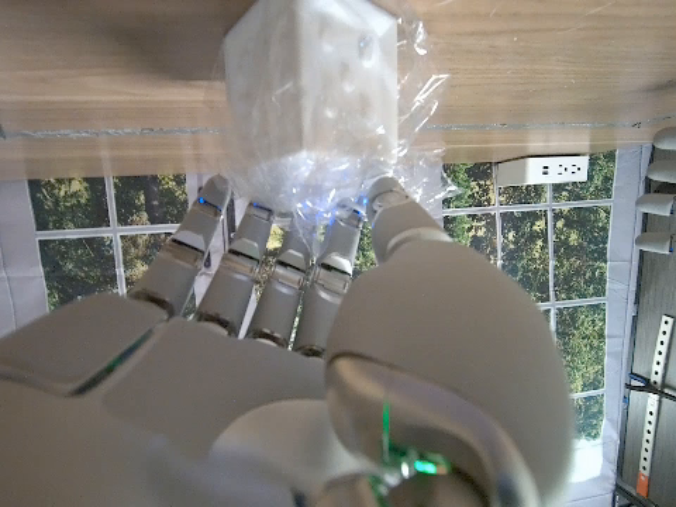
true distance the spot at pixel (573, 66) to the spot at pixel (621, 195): 71cm
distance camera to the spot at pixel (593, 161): 71cm
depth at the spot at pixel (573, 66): 21cm
